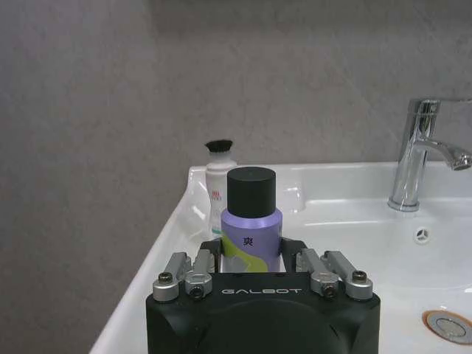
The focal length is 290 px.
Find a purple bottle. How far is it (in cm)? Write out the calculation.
Pixel: (251, 220)
Endpoints: (221, 219), (282, 219)
Apparent size = 282 - 221 = 61 px
Physical size ~ 4.1 cm
Distance from the camera = focal length * physical size / apparent size = 290 * 4.1 / 61 = 19.5 cm
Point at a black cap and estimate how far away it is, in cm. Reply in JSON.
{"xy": [251, 184], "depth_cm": 18.5}
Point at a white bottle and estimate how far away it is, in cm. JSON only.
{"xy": [220, 164], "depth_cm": 33.1}
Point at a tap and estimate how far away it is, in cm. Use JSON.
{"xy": [418, 141], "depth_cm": 46.1}
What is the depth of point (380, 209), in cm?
51.6
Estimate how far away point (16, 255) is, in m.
0.625
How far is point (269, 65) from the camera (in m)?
0.519
